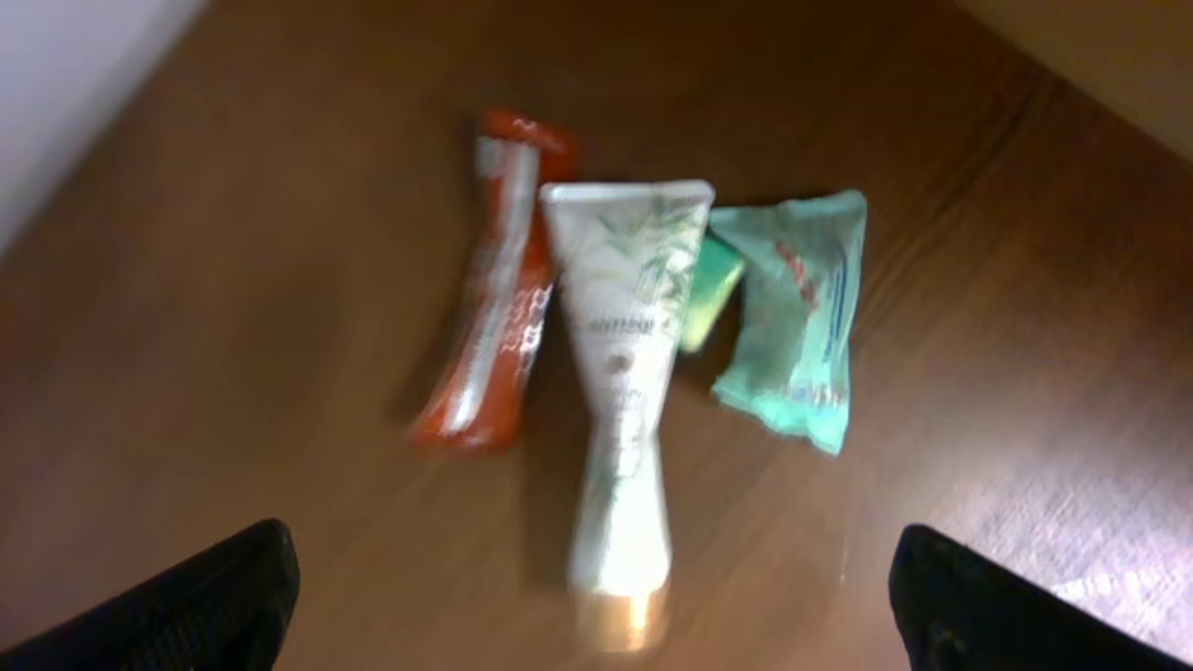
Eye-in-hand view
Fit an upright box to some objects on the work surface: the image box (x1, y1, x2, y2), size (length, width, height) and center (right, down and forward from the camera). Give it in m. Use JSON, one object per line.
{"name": "white tube", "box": [541, 181, 714, 650], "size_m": [0.210, 0.074, 0.062], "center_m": [0.012, 0.035, 0.290]}
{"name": "teal plastic packet", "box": [710, 190, 867, 455], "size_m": [0.127, 0.073, 0.048], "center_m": [0.091, -0.009, 0.296]}
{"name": "red snack wrapper", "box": [414, 110, 576, 453], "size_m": [0.170, 0.050, 0.035], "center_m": [-0.048, -0.026, 0.312]}

